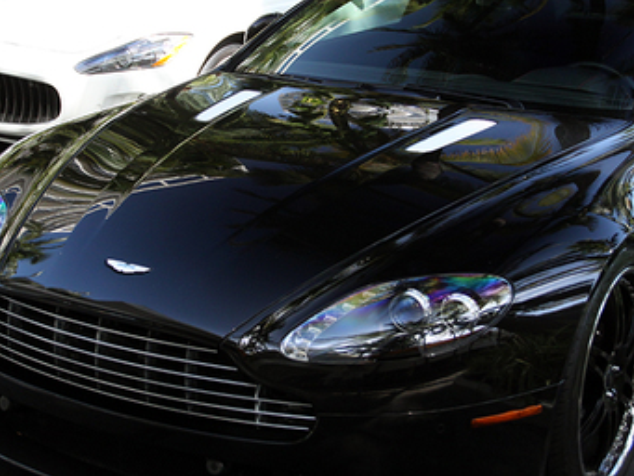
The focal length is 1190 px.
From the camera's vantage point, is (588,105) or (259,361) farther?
(588,105)

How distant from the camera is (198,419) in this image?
2.79 m

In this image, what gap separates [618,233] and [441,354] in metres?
0.76

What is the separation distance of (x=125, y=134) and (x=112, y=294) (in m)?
0.99

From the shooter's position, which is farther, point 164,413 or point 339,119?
point 339,119

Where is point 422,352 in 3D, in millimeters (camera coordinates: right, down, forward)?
(243, 261, 2736)

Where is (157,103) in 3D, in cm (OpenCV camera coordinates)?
(-56, -47, 410)

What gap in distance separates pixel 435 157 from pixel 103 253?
102 centimetres

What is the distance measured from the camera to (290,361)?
2.73 metres

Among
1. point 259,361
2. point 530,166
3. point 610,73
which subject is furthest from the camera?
point 610,73

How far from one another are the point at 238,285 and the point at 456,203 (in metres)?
0.66

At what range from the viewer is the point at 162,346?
2.82 m

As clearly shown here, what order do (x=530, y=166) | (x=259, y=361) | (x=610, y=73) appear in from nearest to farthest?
(x=259, y=361), (x=530, y=166), (x=610, y=73)

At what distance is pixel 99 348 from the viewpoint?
289 centimetres

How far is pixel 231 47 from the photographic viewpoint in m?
6.54

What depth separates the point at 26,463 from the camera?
3.04 metres

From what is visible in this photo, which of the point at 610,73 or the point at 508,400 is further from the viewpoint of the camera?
the point at 610,73

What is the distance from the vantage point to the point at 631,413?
3.49 meters

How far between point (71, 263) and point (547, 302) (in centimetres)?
120

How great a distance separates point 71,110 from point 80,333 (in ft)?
10.5

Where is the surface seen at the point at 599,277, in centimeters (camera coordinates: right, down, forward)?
(73, 10, 307)

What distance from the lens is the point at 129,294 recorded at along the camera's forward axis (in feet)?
9.48

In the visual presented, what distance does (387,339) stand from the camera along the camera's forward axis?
9.00 ft
